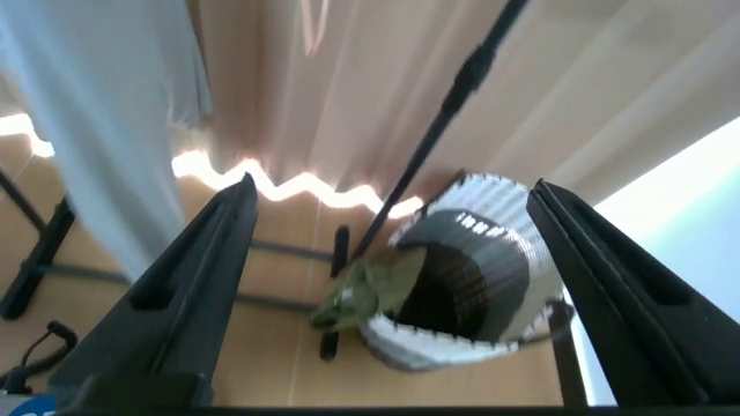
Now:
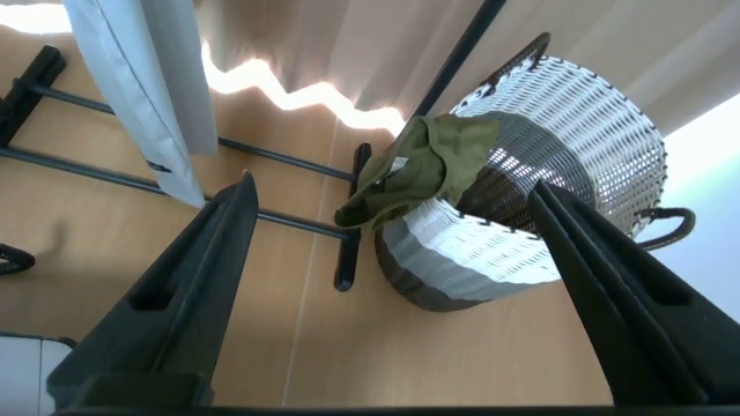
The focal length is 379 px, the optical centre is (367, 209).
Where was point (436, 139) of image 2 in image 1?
[371, 278]
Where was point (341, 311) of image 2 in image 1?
[325, 378]
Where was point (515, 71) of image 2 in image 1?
[445, 194]
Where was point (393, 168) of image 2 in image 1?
[344, 296]
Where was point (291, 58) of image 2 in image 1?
[277, 159]
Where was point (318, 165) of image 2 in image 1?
[303, 251]
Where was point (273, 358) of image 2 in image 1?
out of view
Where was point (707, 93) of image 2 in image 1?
[625, 174]
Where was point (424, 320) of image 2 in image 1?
[398, 380]
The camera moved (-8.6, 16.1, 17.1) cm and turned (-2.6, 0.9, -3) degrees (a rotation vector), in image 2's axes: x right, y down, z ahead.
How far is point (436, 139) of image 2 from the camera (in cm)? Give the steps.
Match in image 1: (371, 278)
Lens distortion: small
Corrected for the turn = (371, 278) rotated by (2.6, -0.9, 3) degrees = (362, 260)
Parallax in y = 260 - 139 = 121 px
Pixels from centre = 260 - 209 = 51 px
Depth = (focal length · move down - pixels from centre · move ahead) / parallax = (379 · 16.1 - 51 · 17.1) / 121 = (6101.9 - 872.1) / 121 = 5229.8 / 121 = 43.2 cm
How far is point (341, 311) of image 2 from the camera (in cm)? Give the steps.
Match in image 1: (325, 378)
Lens distortion: small
Corrected for the turn = (325, 378) rotated by (2.6, -0.9, 3) degrees = (312, 356)
Parallax in y = 356 - 311 = 45 px
Pixels from centre = 356 - 209 = 147 px
Depth = (focal length · move down - pixels from centre · move ahead) / parallax = (379 · 16.1 - 147 · 17.1) / 45 = (6101.9 - 2513.7) / 45 = 3588.2 / 45 = 79.7 cm
